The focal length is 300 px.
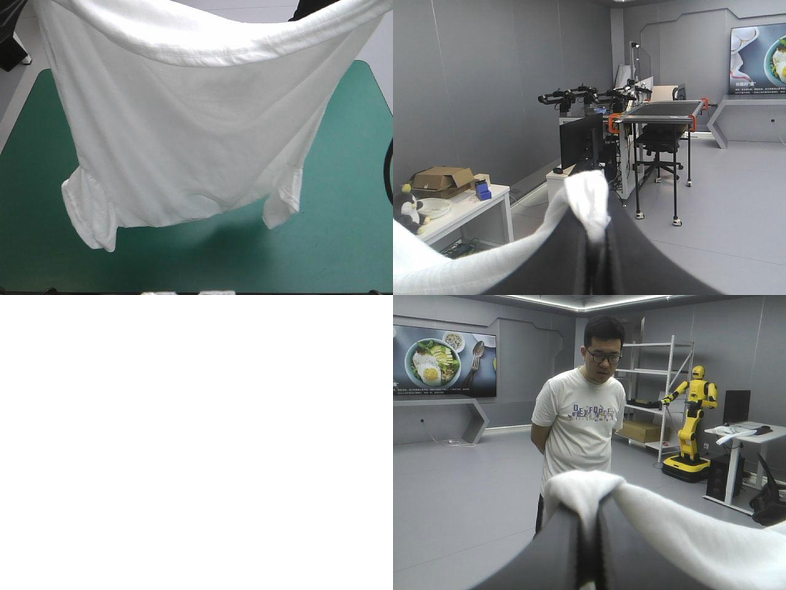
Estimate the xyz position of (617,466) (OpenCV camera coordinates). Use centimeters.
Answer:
(45.9, 59.6, 457.8)

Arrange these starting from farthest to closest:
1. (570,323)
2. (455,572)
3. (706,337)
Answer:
(570,323) > (706,337) > (455,572)

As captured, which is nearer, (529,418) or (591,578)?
(591,578)

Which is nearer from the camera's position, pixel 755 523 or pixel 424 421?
pixel 755 523

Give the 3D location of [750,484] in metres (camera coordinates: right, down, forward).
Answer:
(2.071, 0.718, 3.885)

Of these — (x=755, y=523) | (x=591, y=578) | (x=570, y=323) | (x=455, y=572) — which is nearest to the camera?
(x=591, y=578)

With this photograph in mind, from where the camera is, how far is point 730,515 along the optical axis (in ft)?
10.77

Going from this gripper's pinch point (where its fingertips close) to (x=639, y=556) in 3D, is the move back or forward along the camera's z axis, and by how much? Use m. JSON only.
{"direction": "back", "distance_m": 0.049}

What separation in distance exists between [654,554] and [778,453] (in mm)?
4413

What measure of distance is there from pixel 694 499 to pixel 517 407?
3.67 meters

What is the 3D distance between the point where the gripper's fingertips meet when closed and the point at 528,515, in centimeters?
304.9

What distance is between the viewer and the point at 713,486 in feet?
12.04

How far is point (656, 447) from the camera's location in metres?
5.23

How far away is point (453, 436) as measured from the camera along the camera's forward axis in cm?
513.0

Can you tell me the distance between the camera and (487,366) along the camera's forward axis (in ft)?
17.62

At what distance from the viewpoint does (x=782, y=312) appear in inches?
145.46

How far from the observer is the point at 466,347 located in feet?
16.76

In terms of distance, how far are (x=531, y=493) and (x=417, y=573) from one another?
4.765 feet

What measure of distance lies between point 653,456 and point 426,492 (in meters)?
3.42

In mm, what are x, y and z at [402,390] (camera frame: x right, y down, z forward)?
(-2803, -560, 4665)

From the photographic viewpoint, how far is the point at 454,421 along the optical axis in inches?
200.63

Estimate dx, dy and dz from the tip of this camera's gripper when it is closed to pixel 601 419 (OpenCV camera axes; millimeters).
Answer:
(69, -70, 1357)

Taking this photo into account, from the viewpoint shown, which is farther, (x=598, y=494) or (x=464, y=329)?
(x=464, y=329)

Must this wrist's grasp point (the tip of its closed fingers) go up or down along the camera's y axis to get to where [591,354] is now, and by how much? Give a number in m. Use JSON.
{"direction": "up", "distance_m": 0.332}

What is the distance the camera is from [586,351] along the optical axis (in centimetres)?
128.2

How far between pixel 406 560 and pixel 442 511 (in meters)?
0.73

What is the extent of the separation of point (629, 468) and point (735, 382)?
1.89 m
